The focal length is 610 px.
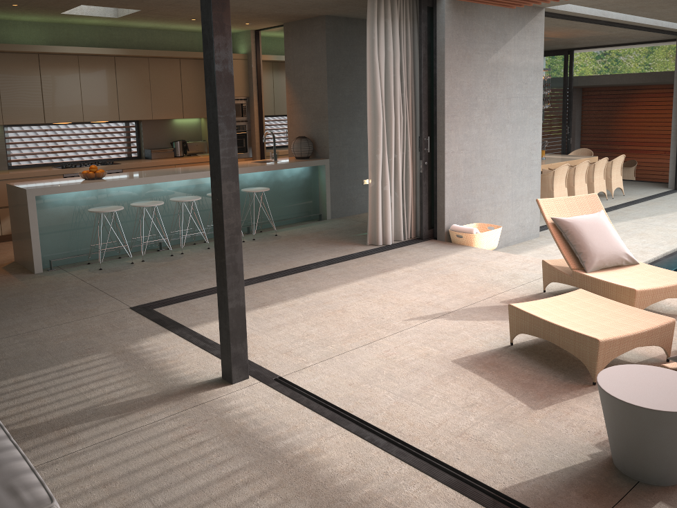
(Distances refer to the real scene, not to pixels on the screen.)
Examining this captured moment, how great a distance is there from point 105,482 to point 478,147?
20.0 ft

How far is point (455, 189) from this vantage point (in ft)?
24.7

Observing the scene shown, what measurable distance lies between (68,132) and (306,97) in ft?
11.9

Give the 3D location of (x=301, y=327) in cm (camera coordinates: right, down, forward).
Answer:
(-29, 57, 480)

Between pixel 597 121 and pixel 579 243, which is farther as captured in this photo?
pixel 597 121

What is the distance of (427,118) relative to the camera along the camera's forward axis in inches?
287

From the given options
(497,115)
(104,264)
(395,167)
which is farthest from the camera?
(497,115)

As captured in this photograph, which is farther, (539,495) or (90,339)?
(90,339)

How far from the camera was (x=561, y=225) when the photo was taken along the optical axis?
17.2 feet

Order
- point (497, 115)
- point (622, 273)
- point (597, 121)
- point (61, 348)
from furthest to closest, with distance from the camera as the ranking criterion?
point (597, 121), point (497, 115), point (622, 273), point (61, 348)

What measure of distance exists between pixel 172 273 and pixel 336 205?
3368 millimetres

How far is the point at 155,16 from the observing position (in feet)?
26.8

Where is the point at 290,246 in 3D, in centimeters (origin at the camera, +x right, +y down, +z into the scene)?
(-58, -9, 742)

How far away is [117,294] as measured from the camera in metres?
5.71

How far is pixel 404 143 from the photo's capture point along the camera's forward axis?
7316 millimetres

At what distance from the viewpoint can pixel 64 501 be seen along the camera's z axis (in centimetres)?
277

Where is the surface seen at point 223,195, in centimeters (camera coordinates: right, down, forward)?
(-67, -34, 355)

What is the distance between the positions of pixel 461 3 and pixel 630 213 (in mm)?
5586

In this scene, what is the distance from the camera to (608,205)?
11362 mm

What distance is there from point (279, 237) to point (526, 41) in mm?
4258

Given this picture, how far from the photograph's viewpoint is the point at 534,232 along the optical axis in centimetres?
892

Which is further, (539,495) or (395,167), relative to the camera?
(395,167)

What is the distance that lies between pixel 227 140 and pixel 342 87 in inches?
224
